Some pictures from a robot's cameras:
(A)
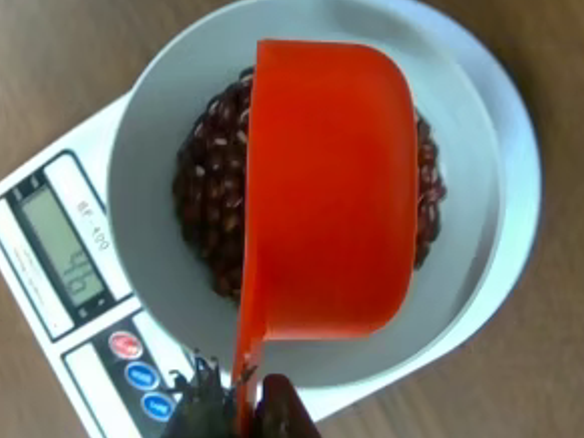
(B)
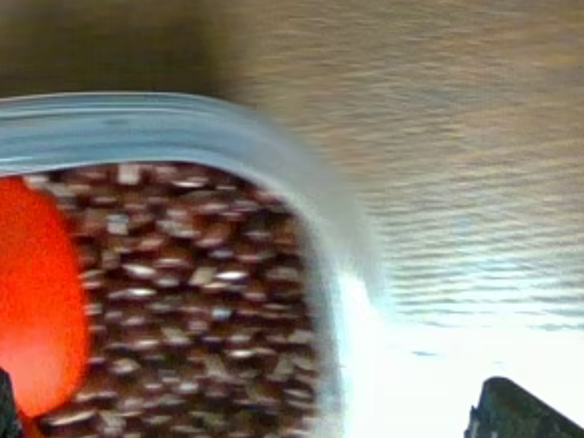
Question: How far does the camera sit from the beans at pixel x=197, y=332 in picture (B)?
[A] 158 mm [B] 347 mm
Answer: [A]

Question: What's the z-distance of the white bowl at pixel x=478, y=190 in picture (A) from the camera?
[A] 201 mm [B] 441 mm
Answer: [A]

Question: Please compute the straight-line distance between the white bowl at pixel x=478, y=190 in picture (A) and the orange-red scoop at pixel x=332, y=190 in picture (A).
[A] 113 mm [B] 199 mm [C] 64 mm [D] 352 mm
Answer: [A]

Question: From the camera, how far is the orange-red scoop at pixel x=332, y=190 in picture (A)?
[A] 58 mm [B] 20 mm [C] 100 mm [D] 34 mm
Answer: [C]

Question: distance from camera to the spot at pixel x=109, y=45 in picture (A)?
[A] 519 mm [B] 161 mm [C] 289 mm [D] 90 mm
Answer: [C]

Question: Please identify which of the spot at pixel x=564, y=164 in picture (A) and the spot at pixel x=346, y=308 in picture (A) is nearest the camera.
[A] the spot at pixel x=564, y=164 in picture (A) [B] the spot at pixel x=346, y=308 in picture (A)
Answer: [B]

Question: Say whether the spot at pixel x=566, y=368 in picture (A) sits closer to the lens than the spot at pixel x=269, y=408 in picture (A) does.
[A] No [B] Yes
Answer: [A]

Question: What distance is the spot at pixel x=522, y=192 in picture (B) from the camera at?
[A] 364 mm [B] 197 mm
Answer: [B]

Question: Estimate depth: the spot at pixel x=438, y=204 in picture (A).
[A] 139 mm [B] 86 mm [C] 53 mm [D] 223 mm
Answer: [D]

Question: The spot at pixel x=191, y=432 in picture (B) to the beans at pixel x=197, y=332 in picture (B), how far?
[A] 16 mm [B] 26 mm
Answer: [B]

